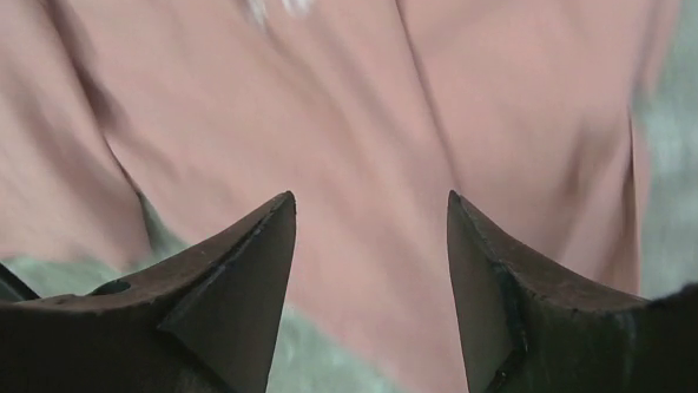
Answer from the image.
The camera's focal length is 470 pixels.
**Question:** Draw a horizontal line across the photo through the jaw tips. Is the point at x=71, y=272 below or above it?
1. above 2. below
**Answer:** 2

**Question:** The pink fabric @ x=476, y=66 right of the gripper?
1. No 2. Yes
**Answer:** 2

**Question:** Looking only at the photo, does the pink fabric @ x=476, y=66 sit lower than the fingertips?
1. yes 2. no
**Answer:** 2

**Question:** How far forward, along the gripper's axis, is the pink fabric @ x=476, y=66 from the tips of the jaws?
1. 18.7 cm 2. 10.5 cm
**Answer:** 2

